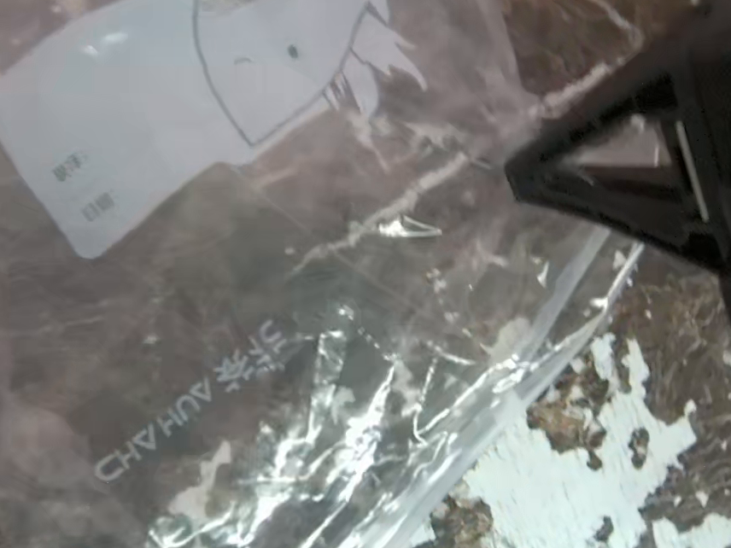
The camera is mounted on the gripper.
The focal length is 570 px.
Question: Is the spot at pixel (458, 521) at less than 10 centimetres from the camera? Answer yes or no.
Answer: no

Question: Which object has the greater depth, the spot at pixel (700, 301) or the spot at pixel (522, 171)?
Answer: spot at pixel (700, 301)

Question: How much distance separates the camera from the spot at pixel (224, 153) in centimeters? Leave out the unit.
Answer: 22.1

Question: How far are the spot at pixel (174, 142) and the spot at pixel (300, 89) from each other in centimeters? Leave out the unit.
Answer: 5.3

